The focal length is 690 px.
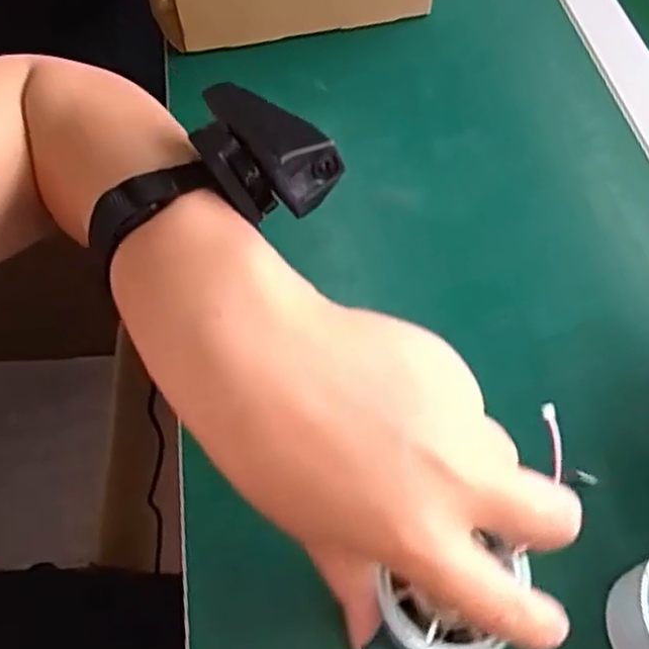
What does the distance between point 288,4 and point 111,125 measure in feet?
0.66

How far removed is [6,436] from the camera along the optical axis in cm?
109.2

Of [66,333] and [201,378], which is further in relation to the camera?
[66,333]

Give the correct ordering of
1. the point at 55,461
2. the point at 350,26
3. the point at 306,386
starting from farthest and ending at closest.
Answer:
1. the point at 55,461
2. the point at 350,26
3. the point at 306,386

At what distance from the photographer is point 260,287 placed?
0.767 ft

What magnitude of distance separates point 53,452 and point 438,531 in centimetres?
98.0

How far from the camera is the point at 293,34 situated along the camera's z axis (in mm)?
477

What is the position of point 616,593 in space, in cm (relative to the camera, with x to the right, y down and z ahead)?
(12.4, 11.3, 30.9)

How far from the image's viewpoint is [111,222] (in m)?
0.27

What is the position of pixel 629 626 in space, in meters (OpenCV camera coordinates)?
(0.126, 0.123, 0.302)

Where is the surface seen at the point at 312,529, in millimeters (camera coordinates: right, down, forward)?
(-4, 66, 237)

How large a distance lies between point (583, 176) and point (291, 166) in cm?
23.9

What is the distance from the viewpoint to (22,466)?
1077 mm

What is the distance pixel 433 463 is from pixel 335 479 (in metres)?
0.03

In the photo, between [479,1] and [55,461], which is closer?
[479,1]

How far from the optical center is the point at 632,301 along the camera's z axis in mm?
382

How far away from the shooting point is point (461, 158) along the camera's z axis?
16.67 inches

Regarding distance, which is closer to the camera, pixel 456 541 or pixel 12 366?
pixel 456 541

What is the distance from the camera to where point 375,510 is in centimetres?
21.8

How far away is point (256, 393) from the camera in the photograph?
0.711 feet

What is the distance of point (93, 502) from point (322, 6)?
0.85m

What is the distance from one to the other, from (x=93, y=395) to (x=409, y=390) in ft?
3.21

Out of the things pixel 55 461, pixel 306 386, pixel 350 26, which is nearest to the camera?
pixel 306 386
